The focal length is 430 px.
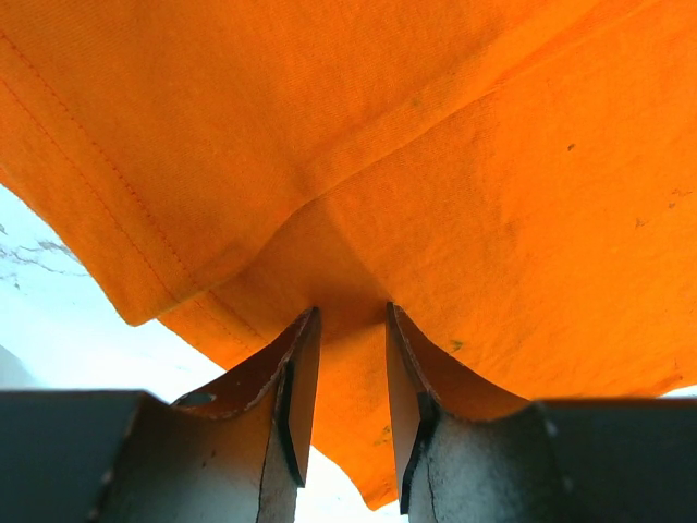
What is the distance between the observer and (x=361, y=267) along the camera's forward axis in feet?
0.458

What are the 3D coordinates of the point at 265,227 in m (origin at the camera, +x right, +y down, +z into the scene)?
(-0.027, -0.011, 0.128)

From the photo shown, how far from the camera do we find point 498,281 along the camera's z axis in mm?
149

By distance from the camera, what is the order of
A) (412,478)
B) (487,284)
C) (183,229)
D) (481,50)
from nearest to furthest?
(412,478) < (481,50) < (183,229) < (487,284)

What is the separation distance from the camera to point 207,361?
0.157 m

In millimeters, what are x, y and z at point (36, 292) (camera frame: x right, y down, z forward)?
(-101, 9, 134)

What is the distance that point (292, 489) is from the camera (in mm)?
94

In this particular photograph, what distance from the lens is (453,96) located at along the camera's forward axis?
0.373ft

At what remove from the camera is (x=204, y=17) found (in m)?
0.099

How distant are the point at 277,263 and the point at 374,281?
33mm

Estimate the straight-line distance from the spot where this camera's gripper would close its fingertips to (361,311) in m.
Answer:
0.004

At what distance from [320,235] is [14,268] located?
0.094 meters

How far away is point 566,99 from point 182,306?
13.4 centimetres

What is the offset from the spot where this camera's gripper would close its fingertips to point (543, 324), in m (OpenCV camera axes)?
(0.073, 0.005, 0.012)

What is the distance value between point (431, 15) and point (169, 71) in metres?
0.066

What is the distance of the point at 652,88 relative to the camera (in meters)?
0.119

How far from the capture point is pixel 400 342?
0.360ft

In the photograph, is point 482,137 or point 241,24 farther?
point 482,137

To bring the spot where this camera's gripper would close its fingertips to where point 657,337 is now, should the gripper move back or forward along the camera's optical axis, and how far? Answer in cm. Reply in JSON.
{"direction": "forward", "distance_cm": 2.2}

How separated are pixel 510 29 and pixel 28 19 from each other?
0.112 m

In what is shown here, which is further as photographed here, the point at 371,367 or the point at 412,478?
the point at 371,367

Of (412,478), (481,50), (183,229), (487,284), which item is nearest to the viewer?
(412,478)

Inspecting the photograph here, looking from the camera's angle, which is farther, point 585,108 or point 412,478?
point 585,108

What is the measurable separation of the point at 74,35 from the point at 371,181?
0.081m

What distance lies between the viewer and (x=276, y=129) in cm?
11.5

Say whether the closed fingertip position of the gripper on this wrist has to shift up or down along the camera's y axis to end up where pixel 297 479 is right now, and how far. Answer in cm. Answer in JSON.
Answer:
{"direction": "down", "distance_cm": 3.3}

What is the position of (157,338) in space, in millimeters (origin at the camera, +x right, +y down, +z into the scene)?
(-69, 26, 149)
